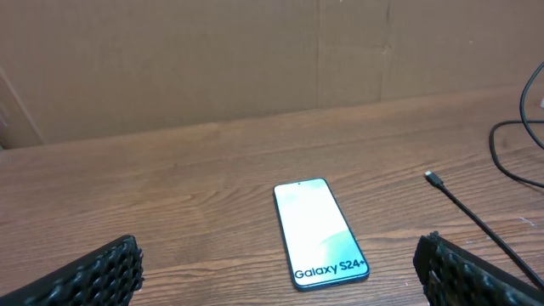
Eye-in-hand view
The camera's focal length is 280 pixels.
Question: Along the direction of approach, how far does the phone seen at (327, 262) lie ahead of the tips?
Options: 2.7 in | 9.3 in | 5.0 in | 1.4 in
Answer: 5.0 in

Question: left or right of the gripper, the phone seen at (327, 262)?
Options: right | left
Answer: right

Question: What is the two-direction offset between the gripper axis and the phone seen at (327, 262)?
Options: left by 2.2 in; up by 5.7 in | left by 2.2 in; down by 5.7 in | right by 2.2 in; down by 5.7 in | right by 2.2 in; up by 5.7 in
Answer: right by 2.2 in; down by 5.7 in

